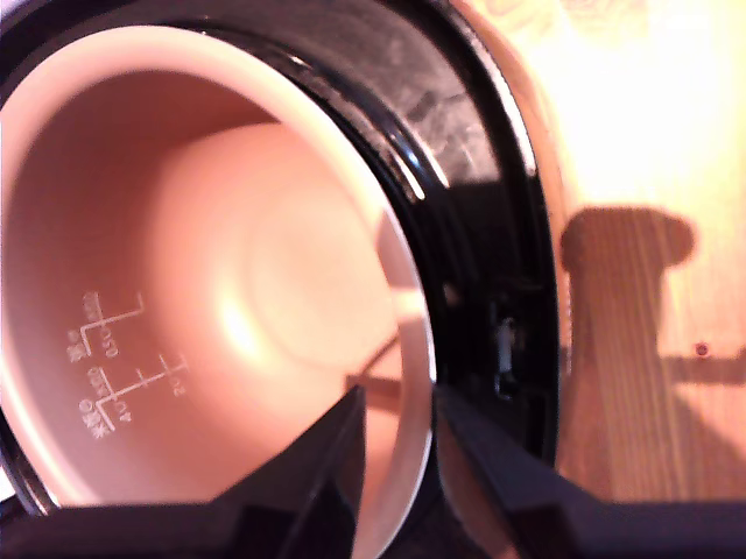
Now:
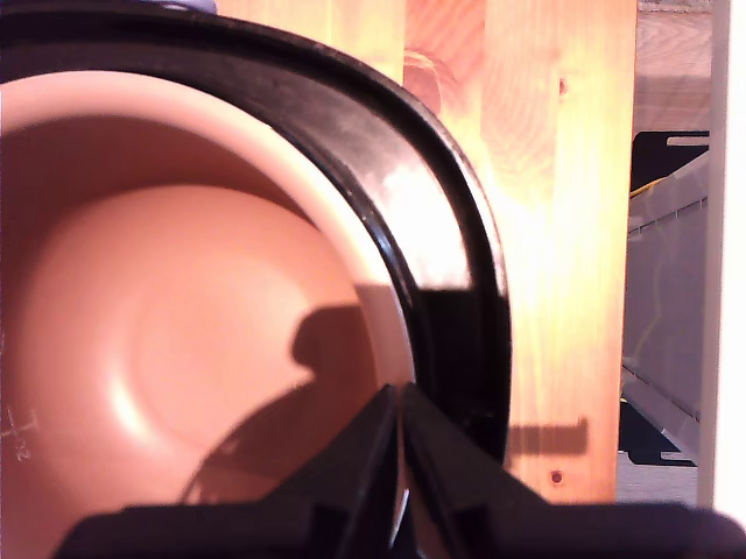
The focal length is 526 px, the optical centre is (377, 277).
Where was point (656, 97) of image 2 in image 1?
out of view
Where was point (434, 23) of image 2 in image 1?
out of view
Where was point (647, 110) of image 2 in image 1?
out of view
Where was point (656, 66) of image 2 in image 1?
out of view
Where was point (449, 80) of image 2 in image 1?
out of view
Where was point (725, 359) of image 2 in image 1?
out of view
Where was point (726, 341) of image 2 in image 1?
out of view
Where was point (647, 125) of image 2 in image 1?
out of view
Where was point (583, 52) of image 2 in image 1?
out of view
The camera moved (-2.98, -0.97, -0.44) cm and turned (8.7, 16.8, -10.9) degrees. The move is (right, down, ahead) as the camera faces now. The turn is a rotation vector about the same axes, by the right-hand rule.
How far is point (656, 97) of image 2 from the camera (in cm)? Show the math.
In image 1: out of view, so can't triangulate
Estimated depth ≈ 108.5 cm
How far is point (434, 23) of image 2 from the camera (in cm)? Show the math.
In image 1: out of view, so can't triangulate
Estimated depth ≈ 31.5 cm
